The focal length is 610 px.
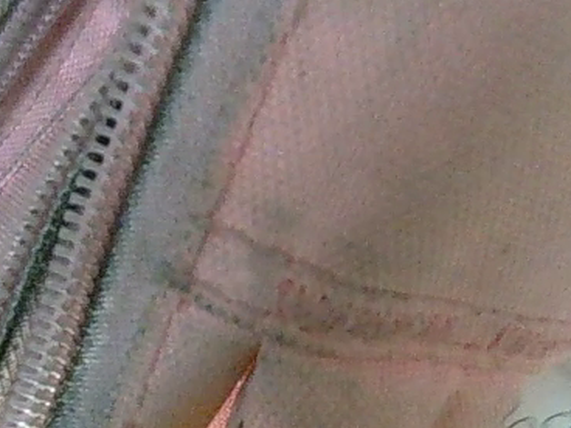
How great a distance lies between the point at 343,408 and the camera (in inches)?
2.52

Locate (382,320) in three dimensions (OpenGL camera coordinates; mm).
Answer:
(11, -12, -66)

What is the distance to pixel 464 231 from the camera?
0.068m

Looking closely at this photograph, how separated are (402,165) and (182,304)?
0.028 meters

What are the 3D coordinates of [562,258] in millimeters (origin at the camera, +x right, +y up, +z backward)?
(35, -6, -77)

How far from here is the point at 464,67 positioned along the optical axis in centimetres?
6.2

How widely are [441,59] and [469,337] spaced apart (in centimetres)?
3.3

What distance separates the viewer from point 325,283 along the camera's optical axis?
6.4 centimetres

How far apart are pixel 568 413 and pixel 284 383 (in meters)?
0.069

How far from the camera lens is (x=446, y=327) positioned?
2.78 inches

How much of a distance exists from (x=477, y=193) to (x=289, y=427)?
0.033 metres

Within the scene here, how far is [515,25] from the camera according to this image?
63mm

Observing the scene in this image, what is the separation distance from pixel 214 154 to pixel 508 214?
0.034 metres

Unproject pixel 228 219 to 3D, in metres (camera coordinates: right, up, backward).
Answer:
(-0.006, -0.001, -0.063)

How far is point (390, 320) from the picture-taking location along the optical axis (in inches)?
2.63

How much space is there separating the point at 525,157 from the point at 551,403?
0.061 metres

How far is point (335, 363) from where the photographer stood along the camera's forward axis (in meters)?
0.065

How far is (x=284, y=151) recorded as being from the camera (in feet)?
0.202
